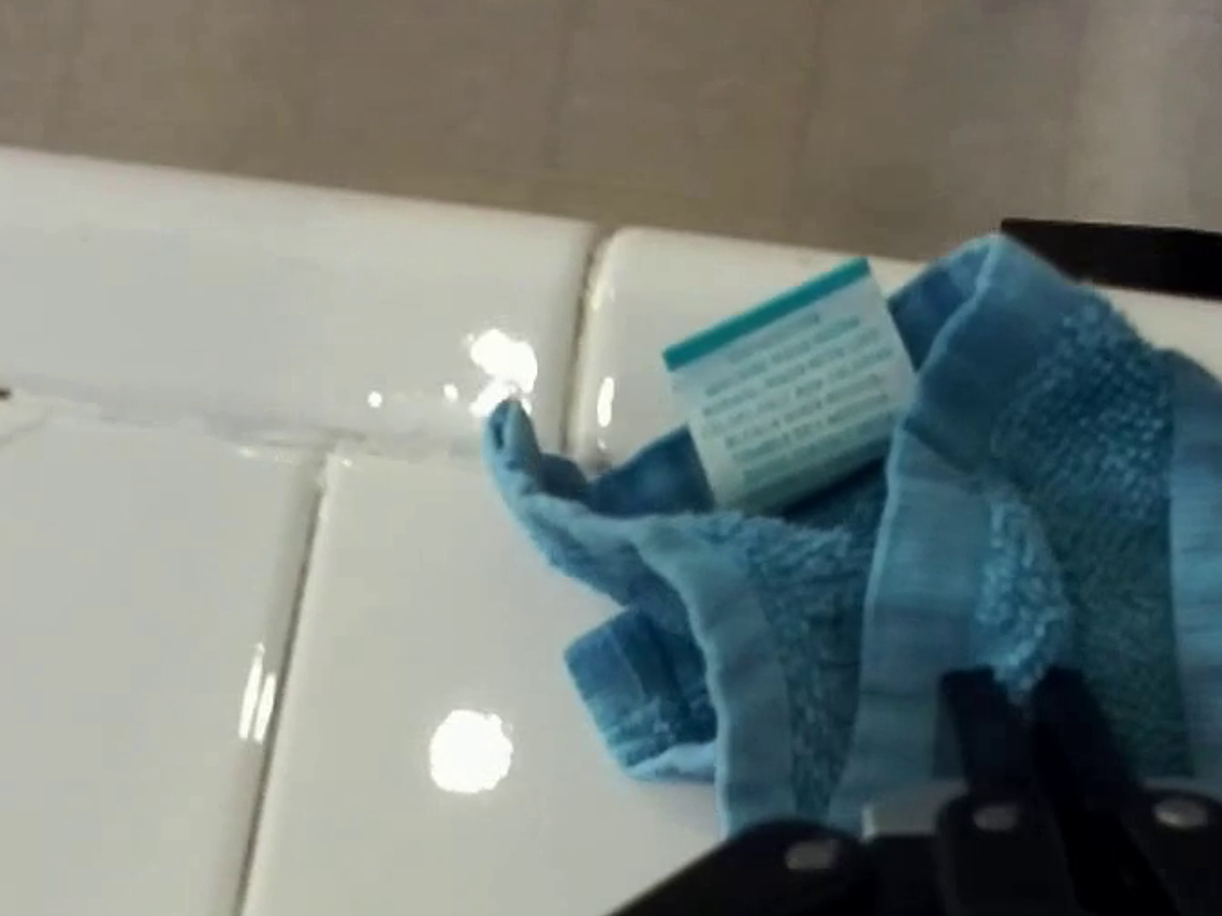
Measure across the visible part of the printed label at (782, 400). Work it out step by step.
Physical size ≈ 3.1 cm
Edge pixels: (693, 443), (902, 343)
Size in the image = √((902 − 693)² + (443 − 343)²) = 232 px
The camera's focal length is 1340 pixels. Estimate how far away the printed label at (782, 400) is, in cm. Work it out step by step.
Depth = focal length × physical size / size in the image = 1340 × 3.1 / 232 = 17.9 cm
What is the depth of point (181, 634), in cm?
20.1
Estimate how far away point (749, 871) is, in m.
0.118
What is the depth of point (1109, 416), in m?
0.171
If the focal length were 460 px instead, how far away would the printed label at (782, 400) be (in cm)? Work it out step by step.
Depth = focal length × physical size / size in the image = 460 × 3.1 / 232 = 6.1 cm
